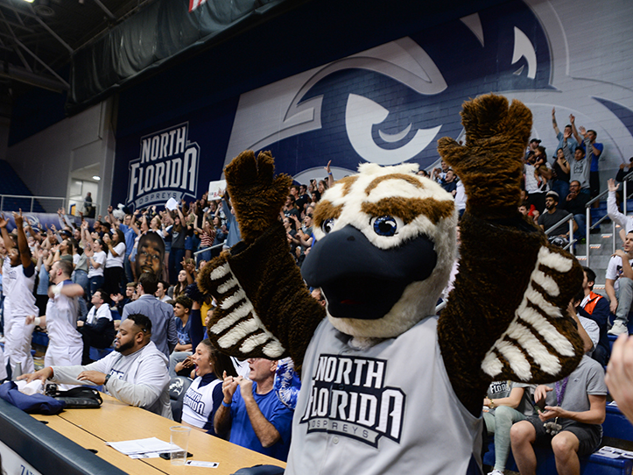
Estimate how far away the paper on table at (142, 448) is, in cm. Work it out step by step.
Endpoints: (106, 443), (178, 450)
True size ≈ 29.3 cm
Apparent size = √((178 − 106)² + (450 − 443)²) = 72 px
Focal length ≈ 540 px
Distance from the camera = focal length × true size ÷ apparent size = 540 × 29.3 ÷ 72 = 219.8 cm
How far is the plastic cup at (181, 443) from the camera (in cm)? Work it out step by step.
Endpoints: (180, 425), (180, 465)
True size ≈ 15.6 cm
Apparent size = 465 − 425 = 40 px
Distance from the camera = focal length × true size ÷ apparent size = 540 × 15.6 ÷ 40 = 210.6 cm
